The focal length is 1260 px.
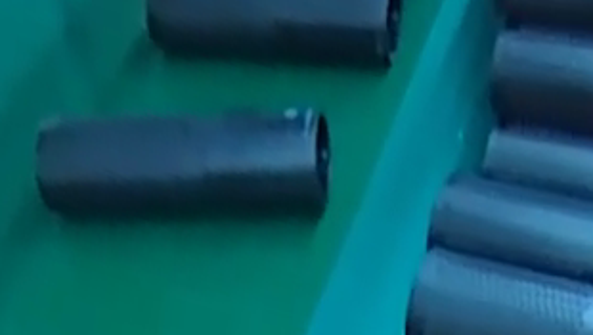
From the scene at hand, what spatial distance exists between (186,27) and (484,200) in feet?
0.983

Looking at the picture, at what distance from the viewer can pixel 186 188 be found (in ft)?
2.438

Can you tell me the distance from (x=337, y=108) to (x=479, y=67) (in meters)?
0.172

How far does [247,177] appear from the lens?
733 mm

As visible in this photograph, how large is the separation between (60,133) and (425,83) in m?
0.272

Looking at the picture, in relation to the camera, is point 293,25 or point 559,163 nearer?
point 559,163

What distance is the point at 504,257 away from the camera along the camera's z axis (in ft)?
2.071

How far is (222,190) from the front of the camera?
0.741 metres

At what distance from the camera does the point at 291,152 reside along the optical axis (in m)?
0.729

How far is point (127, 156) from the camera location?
743 millimetres

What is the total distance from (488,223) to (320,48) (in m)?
0.249

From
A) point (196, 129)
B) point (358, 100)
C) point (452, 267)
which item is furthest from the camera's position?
point (358, 100)

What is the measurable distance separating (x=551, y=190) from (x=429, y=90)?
259mm

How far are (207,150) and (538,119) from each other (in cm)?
19.0

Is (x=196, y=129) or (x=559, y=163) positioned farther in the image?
(x=196, y=129)

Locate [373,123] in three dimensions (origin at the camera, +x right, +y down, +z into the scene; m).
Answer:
(0.057, -0.033, 0.938)

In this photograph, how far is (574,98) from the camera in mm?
672

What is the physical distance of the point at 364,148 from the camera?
0.959 meters

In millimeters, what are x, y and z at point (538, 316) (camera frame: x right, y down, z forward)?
(117, 72, 604)

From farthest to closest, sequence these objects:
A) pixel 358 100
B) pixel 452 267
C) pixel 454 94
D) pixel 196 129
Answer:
1. pixel 358 100
2. pixel 454 94
3. pixel 196 129
4. pixel 452 267

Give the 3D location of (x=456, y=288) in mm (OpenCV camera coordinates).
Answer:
(79, 60, 622)

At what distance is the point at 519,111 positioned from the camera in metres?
0.684

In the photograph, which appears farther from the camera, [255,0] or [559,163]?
[255,0]
